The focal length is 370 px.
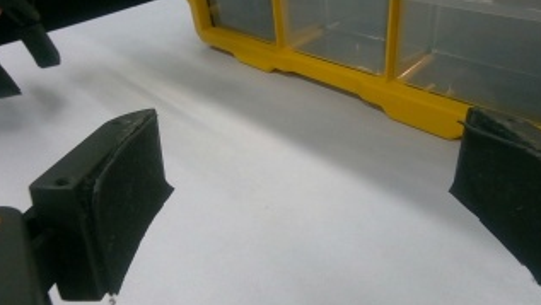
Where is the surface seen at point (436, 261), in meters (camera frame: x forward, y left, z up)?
(0.188, -0.084, -0.055)

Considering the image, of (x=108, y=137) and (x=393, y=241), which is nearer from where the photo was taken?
(x=108, y=137)

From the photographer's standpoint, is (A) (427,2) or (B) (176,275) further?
(A) (427,2)

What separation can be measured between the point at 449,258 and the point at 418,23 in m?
0.156

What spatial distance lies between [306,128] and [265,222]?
9.9 centimetres

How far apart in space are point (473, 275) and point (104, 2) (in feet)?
2.400

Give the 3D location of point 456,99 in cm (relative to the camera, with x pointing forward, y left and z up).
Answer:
(25.5, -13.1, 3.7)

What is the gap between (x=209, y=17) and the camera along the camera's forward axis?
43.9 cm

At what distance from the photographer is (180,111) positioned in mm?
341

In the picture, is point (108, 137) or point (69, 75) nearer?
point (108, 137)

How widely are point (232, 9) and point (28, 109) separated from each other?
0.234 m

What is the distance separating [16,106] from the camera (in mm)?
387

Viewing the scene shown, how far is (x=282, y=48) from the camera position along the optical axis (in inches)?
14.27

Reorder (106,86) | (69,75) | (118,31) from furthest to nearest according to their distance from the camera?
(118,31) > (69,75) > (106,86)

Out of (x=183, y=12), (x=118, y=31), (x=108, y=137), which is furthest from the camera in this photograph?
(x=183, y=12)

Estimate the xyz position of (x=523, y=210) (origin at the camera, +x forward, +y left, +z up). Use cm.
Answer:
(8.0, -5.6, -1.3)

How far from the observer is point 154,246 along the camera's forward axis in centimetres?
22.0

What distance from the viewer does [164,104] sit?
35.7 cm

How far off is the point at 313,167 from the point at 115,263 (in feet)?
0.627

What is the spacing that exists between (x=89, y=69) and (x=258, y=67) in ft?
0.695

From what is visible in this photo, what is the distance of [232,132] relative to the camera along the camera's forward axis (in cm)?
30.4

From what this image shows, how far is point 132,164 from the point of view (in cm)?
8.3

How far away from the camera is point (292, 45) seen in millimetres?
355
